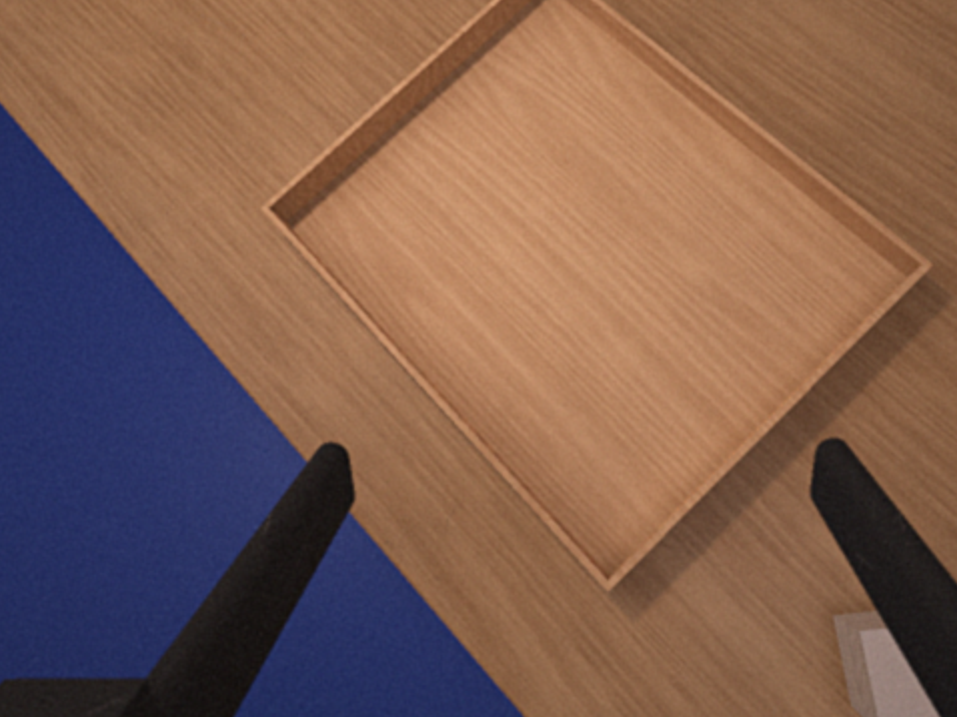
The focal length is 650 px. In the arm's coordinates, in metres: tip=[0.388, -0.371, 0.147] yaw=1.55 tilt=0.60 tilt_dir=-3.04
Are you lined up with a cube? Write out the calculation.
Cube: at (881, 677)
Spot straight below the gripper: (617, 491)
Gap right in the image: about 0.116 m
Gap up in the image: about -0.084 m
Image right, in the arm's axes = (cos(yaw), sin(yaw)) = (cos(1.55), sin(1.55)) = (0.021, 1.000)
Image up, in the arm's axes = (-sin(yaw), cos(yaw)) = (-1.000, 0.021)
Move = gap right * image right + gap up * image up = 0.116 * (0.021, 1.000) + (-0.084) * (-1.000, 0.021) = (0.086, 0.114) m
New position = tip + move = (0.388, -0.371) + (0.086, 0.114) = (0.474, -0.257) m
Distance to move = sqrt(0.086^2 + 0.114^2) = 0.143 m
Lined up (within 0.02 m)? 0.143 >= 0.02, so no
